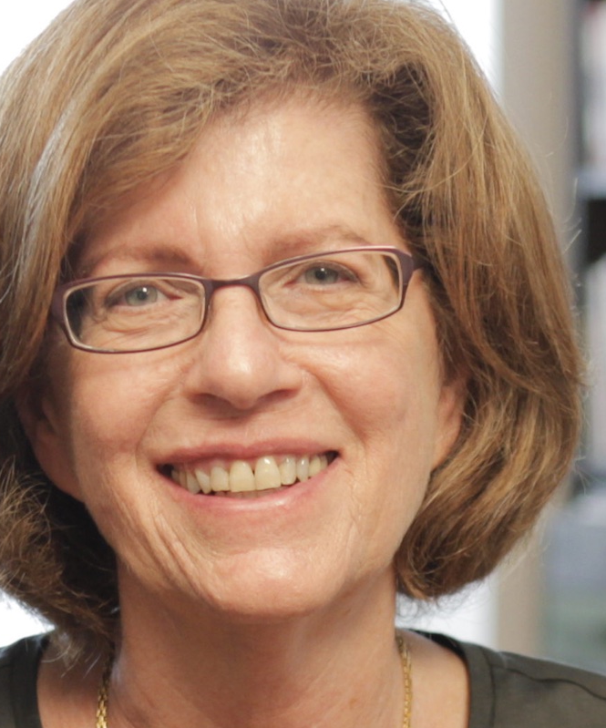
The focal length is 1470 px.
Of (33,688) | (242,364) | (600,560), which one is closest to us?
(242,364)

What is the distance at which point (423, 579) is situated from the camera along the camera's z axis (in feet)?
5.13

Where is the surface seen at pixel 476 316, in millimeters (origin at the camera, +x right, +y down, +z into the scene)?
(165, -45, 1403)

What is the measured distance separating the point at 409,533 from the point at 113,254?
1.51ft

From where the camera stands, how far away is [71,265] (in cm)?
131

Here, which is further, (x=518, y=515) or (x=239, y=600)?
(x=518, y=515)

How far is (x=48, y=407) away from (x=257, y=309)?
0.27 meters

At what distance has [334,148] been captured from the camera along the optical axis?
1.32 m

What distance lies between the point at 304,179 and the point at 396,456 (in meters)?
0.26

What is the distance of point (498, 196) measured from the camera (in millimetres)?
1412

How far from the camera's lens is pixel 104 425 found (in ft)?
4.17

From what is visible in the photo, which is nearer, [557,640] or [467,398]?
[467,398]

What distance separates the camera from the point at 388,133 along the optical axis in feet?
4.53

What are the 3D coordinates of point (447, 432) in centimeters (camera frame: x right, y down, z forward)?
(15, 7, 149)

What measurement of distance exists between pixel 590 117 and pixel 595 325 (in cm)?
46

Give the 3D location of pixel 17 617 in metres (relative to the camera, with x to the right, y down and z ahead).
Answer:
(-0.45, 0.40, 2.30)

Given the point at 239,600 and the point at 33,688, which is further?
the point at 33,688

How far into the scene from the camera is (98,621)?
1495 millimetres

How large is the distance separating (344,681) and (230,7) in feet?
2.09

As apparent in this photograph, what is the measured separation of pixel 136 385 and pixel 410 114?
382mm

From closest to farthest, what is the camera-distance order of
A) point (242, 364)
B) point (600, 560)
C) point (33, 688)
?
1. point (242, 364)
2. point (33, 688)
3. point (600, 560)

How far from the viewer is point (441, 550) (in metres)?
1.55

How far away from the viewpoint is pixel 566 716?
1.47 metres
